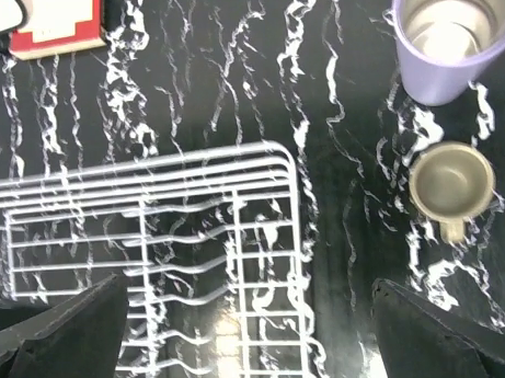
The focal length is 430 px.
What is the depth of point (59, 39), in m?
0.530
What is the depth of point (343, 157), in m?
0.444
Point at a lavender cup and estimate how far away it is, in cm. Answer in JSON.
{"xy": [452, 33], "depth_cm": 36.6}
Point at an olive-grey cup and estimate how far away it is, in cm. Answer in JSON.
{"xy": [452, 182], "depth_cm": 40.5}
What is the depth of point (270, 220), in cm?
46.2
